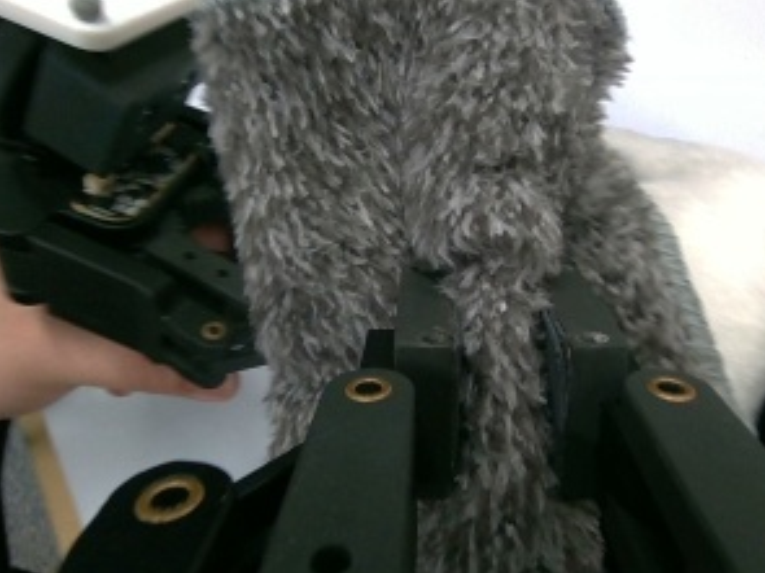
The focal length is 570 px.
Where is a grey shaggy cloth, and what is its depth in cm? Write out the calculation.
Location: (411, 73)
Edges: (249, 303), (662, 222)
Apparent size = sqrt((662 - 249)^2 + (303 - 222)^2) = 421 px
Physical size: about 7.6 cm
Distance = focal length * physical size / apparent size = 570 * 7.6 / 421 = 10.3 cm
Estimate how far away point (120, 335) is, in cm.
14.5
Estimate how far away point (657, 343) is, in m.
0.09
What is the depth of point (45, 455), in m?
0.29
